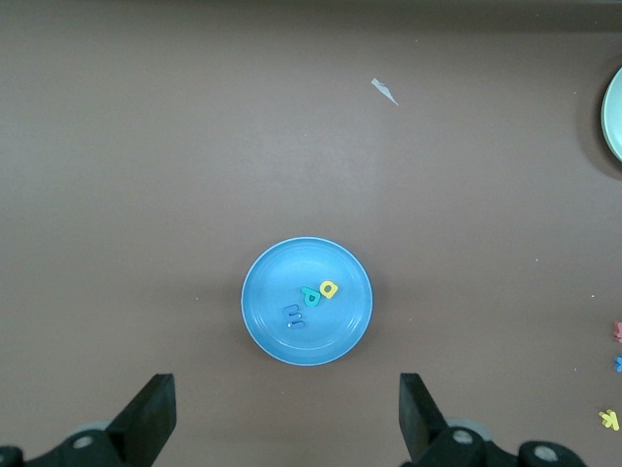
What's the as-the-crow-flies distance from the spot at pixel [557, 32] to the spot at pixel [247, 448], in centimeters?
About 81.0 centimeters.
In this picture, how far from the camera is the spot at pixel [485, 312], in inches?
About 23.6 inches.
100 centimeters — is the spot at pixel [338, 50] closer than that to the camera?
Yes.
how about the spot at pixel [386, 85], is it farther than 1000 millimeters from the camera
No.
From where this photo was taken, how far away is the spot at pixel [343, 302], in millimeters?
About 587 millimeters.
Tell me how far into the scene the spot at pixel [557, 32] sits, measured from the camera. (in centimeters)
About 57.7 centimeters.
